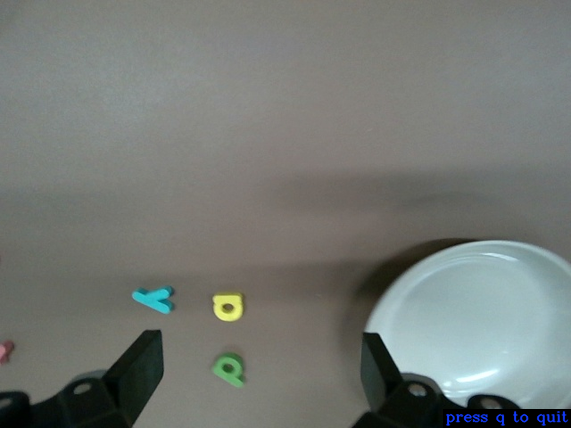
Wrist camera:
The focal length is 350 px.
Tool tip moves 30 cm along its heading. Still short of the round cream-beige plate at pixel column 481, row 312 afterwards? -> no
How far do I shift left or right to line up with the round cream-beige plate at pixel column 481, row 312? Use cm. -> right: 18.5 cm
